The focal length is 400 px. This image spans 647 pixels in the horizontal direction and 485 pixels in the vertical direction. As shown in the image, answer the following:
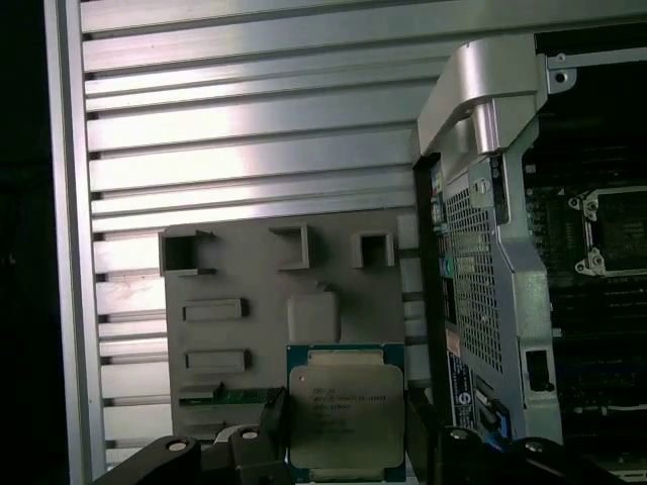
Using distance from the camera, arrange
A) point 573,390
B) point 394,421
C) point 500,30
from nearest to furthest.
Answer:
point 394,421 < point 573,390 < point 500,30

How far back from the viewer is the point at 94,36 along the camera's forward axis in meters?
0.397

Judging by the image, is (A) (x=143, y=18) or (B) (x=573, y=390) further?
(A) (x=143, y=18)

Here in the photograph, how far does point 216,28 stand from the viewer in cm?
38.6

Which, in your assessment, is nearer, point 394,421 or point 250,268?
point 394,421

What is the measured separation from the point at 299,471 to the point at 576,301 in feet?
0.968

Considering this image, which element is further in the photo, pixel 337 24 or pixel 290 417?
pixel 337 24

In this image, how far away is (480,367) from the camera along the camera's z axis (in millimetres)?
258

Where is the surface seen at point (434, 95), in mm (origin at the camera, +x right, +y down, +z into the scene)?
(72, -97, 256)

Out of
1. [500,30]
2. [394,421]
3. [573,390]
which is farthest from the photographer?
[500,30]

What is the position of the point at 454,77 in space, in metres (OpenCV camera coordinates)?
(0.071, -0.091, 0.214)

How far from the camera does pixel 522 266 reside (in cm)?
19.7

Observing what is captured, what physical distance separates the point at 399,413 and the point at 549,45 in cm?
19.0

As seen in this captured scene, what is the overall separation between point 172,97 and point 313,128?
0.466 feet

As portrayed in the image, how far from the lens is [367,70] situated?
1.233 ft

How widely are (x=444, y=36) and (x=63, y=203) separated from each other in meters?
0.399

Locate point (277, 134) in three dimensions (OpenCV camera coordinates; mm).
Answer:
(-42, -106, 379)

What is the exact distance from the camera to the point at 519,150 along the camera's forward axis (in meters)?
0.213

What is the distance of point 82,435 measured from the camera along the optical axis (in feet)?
1.243

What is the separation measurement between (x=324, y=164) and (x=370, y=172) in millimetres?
44

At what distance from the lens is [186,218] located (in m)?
0.382

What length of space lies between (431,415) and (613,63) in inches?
7.71

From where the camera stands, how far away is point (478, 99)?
20.4cm
